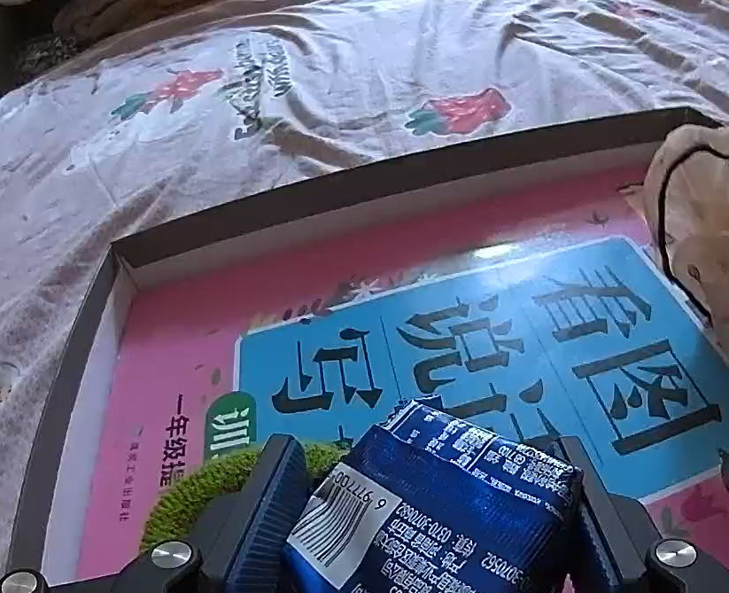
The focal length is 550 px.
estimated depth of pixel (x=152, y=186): 0.332 metres
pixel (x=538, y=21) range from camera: 0.442 metres
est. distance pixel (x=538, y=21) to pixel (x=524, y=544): 0.484 metres
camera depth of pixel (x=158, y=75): 0.527 metres
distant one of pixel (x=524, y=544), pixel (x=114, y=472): pixel (x=114, y=472)
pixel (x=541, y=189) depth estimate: 0.245 metres
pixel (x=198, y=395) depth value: 0.197 metres
